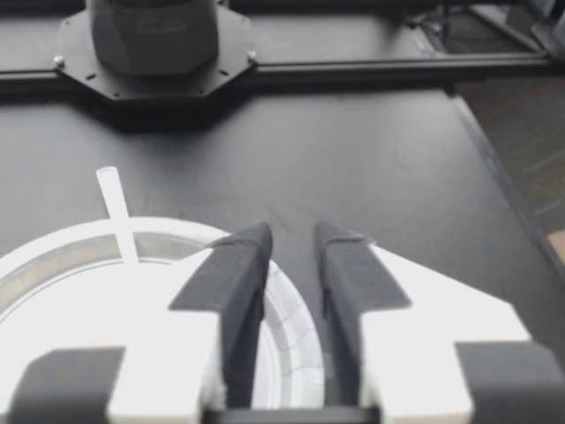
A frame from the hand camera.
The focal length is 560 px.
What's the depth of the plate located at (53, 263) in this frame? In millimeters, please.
Around 392 millimeters.
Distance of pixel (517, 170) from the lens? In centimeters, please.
The camera is 158.6 centimeters from pixel (517, 170).
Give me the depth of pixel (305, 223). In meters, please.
About 0.462 meters from the camera.
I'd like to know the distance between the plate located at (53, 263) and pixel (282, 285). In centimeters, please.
approx 16.1 centimeters
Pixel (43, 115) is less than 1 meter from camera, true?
yes
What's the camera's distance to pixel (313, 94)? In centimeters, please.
58.2 centimeters.
